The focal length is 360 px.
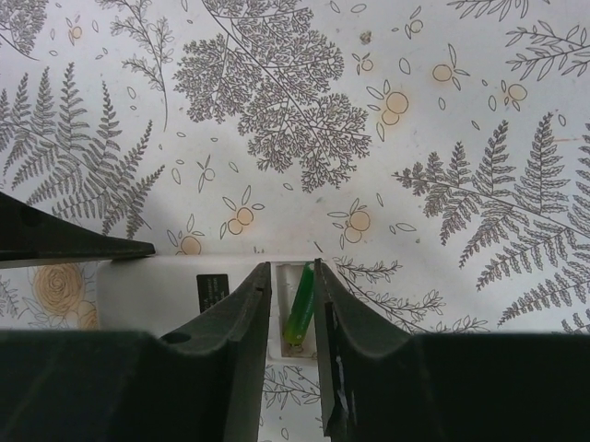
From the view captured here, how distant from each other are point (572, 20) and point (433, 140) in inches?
2.94

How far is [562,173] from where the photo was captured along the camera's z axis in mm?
156

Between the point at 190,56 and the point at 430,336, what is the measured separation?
21.2 centimetres

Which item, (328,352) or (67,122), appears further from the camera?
(67,122)

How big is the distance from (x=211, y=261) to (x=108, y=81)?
134mm

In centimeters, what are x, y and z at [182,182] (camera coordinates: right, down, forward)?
(-6.3, -2.4, 20.5)

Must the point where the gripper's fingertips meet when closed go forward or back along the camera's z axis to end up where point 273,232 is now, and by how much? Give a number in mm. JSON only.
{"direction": "forward", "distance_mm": 41}

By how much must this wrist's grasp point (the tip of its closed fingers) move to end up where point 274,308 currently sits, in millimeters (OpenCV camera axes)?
(-9, 23, 33)

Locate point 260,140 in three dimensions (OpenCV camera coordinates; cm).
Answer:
(-1.9, -4.5, 19.3)

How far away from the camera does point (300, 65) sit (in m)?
0.187

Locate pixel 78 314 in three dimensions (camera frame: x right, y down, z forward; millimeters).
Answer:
(-135, 56, 223)

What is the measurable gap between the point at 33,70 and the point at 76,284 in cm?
14.2

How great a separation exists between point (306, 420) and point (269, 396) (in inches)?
0.88

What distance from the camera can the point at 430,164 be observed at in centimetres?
17.0

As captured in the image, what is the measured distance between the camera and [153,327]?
0.190m

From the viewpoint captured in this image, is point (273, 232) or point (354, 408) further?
point (273, 232)

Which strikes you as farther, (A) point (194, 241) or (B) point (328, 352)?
(A) point (194, 241)

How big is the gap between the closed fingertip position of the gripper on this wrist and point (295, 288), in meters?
0.036

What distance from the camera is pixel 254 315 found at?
0.316 feet

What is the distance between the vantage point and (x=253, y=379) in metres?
0.095

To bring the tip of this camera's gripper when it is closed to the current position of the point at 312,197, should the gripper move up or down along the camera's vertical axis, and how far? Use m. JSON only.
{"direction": "up", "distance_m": 0.033}

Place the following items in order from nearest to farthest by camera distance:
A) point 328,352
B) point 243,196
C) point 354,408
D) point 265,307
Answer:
point 354,408, point 328,352, point 265,307, point 243,196

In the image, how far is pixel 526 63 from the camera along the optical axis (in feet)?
0.525

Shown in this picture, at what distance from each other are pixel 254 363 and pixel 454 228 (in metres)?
0.116

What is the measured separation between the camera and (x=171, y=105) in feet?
0.679

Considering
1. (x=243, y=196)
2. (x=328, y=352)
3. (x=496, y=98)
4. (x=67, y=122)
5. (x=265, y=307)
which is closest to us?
(x=328, y=352)

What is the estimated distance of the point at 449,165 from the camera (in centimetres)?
16.8
